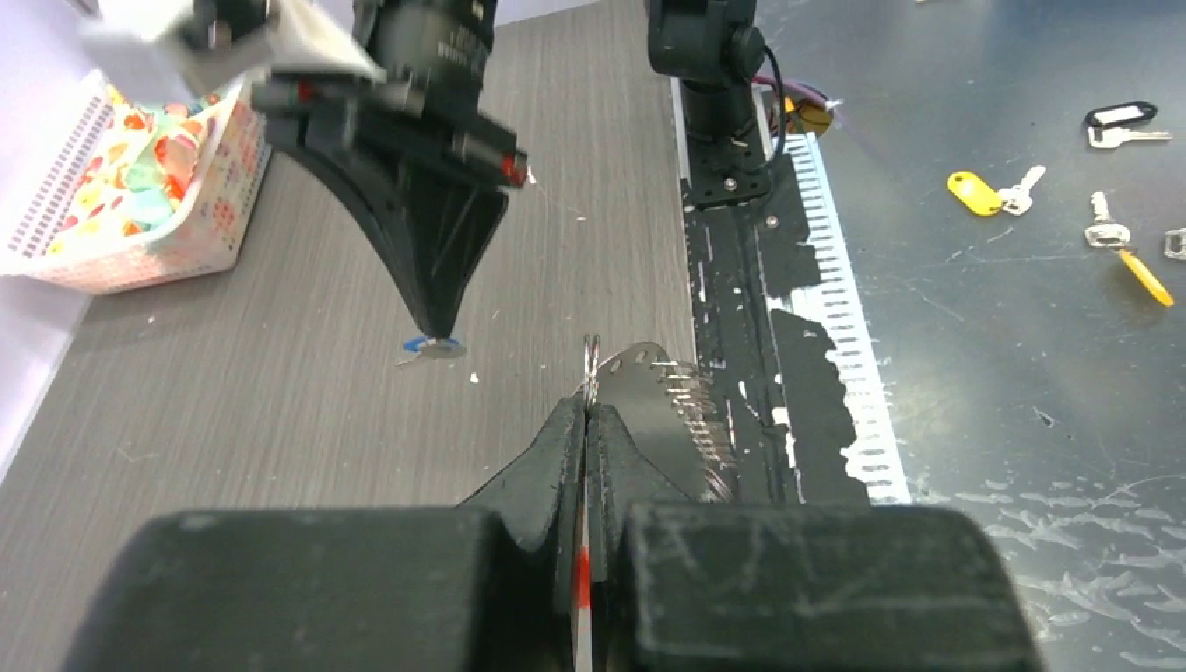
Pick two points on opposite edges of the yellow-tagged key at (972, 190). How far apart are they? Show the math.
Physical size ≈ 4.7 cm
Edges: (953, 173), (995, 212)
Size in pixels = sqrt((995 - 953)^2 + (212 - 173)^2) = 57 px
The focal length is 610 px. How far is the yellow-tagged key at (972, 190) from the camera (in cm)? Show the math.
Distance = focal length * physical size / size in pixels = 610 * 4.7 / 57 = 50.3 cm
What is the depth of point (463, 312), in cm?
56.1
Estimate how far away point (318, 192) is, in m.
0.704
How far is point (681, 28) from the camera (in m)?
0.466
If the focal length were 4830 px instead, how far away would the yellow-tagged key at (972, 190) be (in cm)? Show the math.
Distance = focal length * physical size / size in pixels = 4830 * 4.7 / 57 = 398.3 cm
